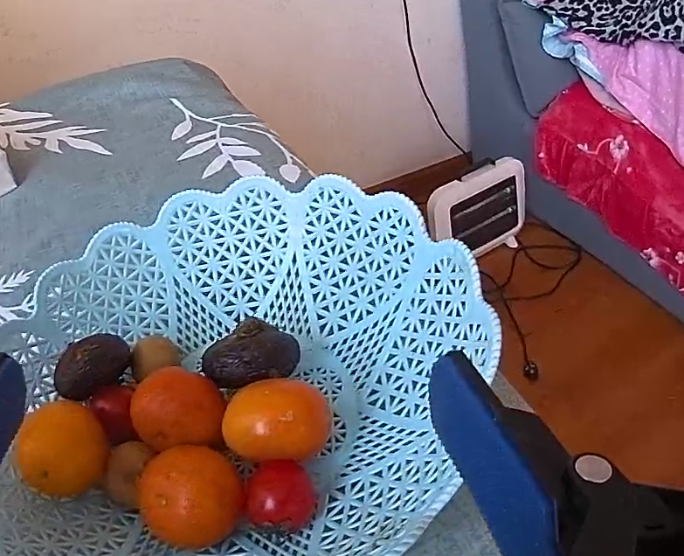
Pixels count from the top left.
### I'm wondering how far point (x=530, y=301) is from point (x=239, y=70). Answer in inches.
Close to 36.7 in.

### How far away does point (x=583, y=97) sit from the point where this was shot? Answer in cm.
123.9 cm, roughly.

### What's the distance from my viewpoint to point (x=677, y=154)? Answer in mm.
Point (x=677, y=154) sits about 998 mm away.

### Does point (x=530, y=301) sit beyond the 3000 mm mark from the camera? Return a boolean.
false

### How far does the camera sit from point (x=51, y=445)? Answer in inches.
The depth is 6.8 in.

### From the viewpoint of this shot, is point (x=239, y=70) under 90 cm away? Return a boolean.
false

